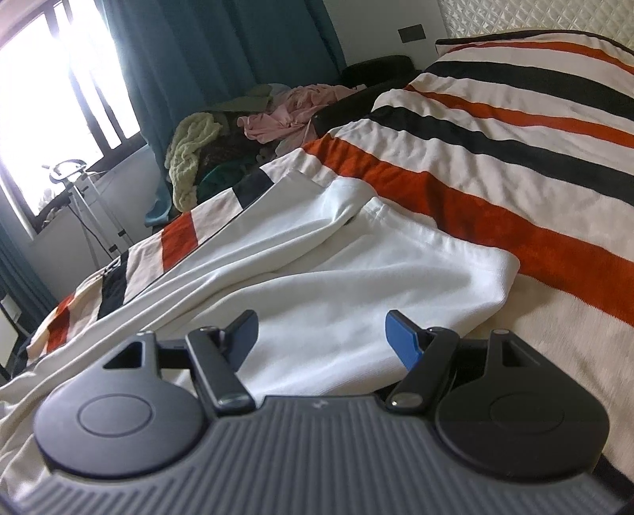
Check whether the distance from the camera to the point at <332, 340> exceeds 0.54 ft. Yes or no?
yes
Check whether the distance from the camera to the point at <216, 38> exceeds 9 ft. Yes or no?
no
Check whether the distance from the camera to the point at <287, 132> exceeds 7.6 ft. Yes or no?
no
